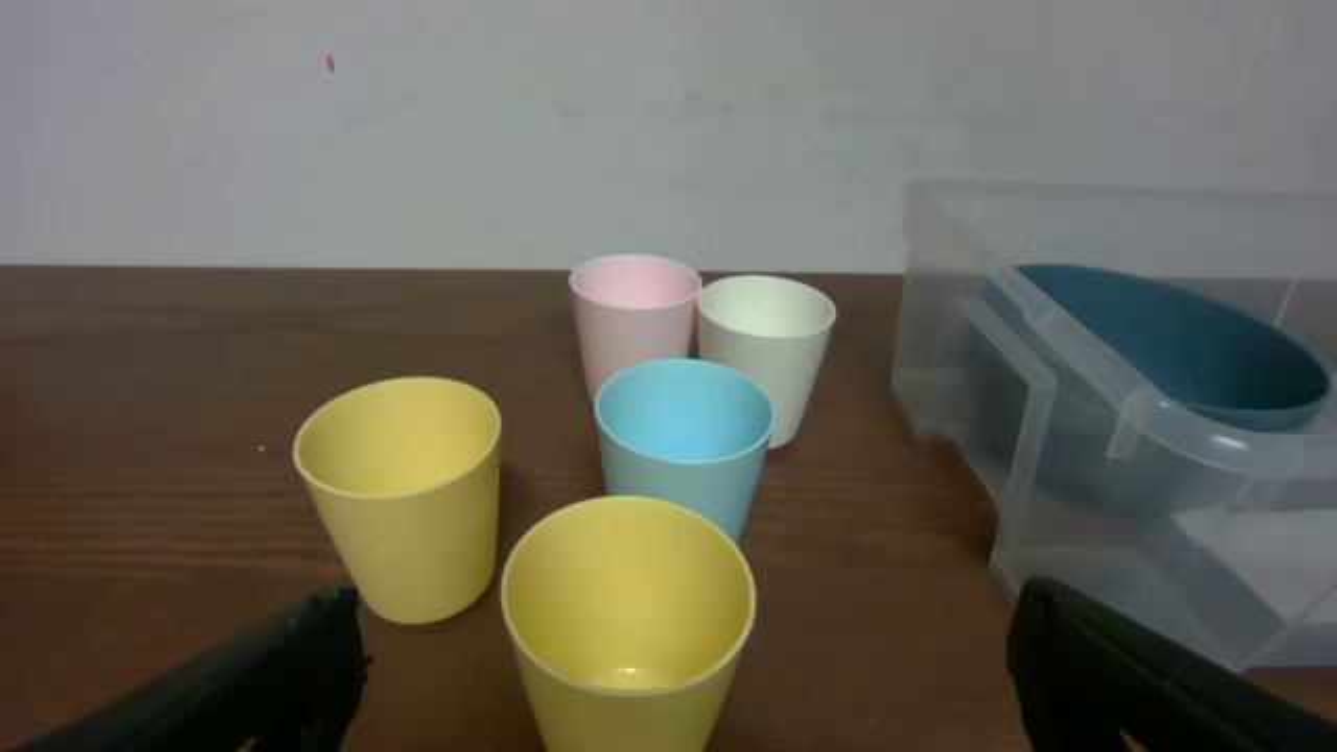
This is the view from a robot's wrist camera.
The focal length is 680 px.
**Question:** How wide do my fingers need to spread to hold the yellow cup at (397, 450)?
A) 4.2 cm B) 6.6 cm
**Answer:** B

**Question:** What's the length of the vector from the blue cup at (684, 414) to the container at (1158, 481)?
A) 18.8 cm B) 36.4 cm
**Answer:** A

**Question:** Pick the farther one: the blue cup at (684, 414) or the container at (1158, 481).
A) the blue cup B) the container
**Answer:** A

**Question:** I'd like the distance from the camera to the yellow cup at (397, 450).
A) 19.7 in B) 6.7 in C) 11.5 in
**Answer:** C

